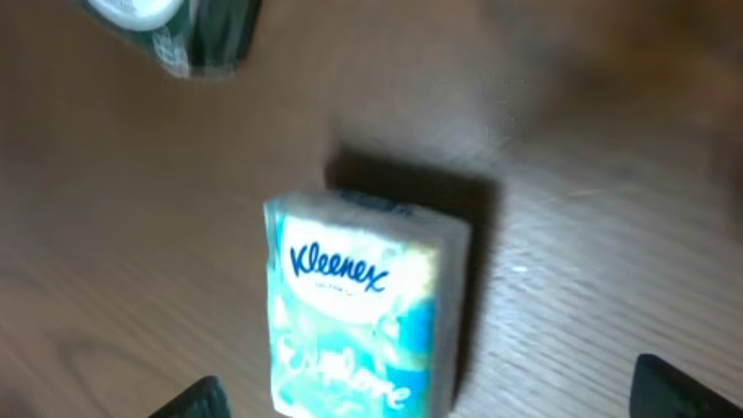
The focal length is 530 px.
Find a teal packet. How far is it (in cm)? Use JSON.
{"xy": [368, 253], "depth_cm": 13.2}
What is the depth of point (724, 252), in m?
0.12
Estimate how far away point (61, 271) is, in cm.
25.4
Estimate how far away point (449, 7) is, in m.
0.13
